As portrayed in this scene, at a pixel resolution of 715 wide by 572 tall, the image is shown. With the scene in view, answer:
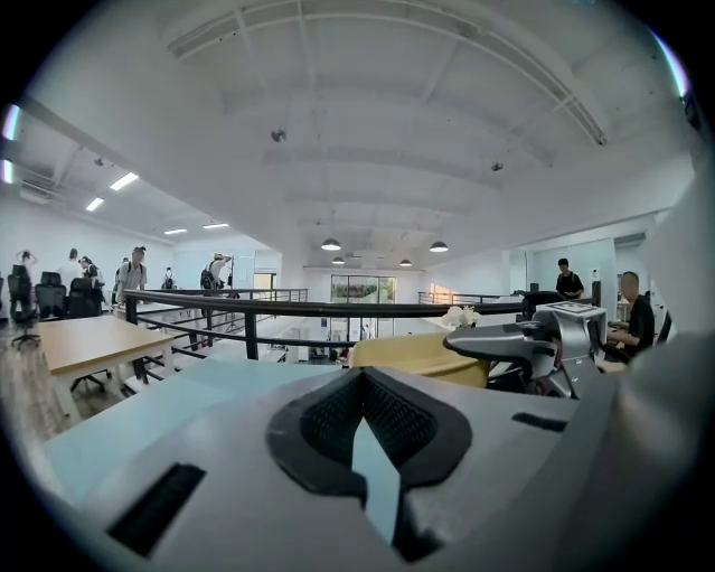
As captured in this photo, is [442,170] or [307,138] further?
[442,170]

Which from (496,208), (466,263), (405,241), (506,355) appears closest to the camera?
(506,355)

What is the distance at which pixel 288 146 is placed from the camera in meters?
2.59

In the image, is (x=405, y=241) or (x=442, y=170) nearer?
(x=442, y=170)

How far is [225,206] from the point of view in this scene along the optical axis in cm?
239.0

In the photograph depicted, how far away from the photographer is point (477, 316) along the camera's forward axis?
56.6cm

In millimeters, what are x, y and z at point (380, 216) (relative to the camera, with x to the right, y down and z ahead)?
(794, -2355, 5454)

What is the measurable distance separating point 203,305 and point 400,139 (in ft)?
12.16

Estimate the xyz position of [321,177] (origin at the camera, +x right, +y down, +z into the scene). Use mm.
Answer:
(-877, -2664, 3681)

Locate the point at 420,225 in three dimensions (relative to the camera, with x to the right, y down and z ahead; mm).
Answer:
(2318, -2243, 5852)

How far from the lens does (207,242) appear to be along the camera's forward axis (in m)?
4.75

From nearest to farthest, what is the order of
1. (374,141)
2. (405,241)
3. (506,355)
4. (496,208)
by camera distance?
(506,355)
(374,141)
(496,208)
(405,241)

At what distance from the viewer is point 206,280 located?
272.0 centimetres

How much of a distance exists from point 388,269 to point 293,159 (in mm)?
4880

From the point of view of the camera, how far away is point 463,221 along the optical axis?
4.98 m

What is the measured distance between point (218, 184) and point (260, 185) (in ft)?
4.06

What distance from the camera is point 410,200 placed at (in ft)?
15.03

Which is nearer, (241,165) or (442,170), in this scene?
(241,165)

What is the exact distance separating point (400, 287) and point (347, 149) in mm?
5142

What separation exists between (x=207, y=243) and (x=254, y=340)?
248.87 inches

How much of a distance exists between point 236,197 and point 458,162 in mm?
4553

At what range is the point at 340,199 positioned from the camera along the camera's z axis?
4.53 m

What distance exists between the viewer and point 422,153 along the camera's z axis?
9.110ft
